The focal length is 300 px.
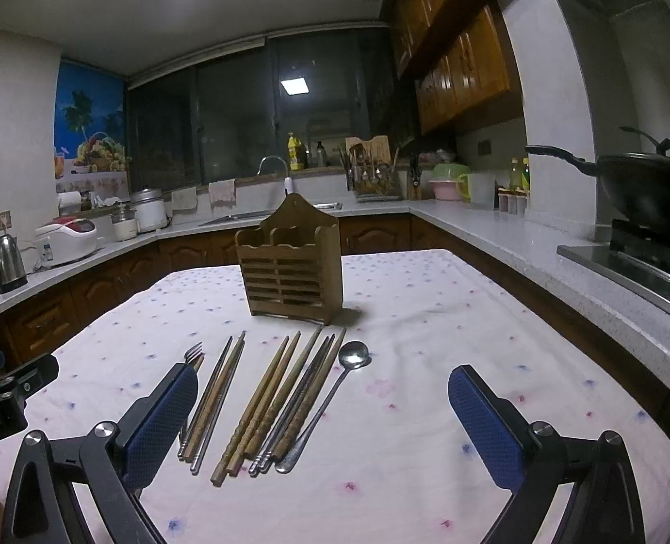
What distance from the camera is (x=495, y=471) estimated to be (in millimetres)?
64

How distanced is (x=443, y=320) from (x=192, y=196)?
2091mm

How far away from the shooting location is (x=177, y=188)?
213.2 centimetres

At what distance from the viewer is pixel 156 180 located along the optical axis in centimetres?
212.1

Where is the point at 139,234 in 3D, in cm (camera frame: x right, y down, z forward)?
(-128.9, -25.5, 167.2)

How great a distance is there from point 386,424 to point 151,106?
2.843 meters

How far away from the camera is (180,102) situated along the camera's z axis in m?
1.956

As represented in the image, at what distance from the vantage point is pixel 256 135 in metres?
2.040

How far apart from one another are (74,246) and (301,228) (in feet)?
3.998

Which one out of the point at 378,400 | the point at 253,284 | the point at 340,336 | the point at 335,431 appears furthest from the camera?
the point at 253,284

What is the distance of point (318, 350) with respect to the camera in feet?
1.156

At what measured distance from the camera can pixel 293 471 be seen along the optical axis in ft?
0.606

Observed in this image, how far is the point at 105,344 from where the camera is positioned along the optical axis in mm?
376

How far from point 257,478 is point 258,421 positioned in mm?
65

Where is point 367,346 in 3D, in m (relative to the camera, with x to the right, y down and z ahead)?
(0.040, 0.091, 0.354)

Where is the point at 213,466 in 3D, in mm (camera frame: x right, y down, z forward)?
(-95, 154, 186)

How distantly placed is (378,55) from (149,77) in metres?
1.936

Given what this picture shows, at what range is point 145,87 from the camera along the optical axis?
1.883 meters

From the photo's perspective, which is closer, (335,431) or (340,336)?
(335,431)

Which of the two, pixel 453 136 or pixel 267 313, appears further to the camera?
pixel 453 136

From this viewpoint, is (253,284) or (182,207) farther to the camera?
(182,207)

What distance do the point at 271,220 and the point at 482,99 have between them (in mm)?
1042

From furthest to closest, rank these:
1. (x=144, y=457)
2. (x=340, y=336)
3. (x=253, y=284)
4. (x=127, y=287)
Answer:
(x=127, y=287) → (x=253, y=284) → (x=340, y=336) → (x=144, y=457)
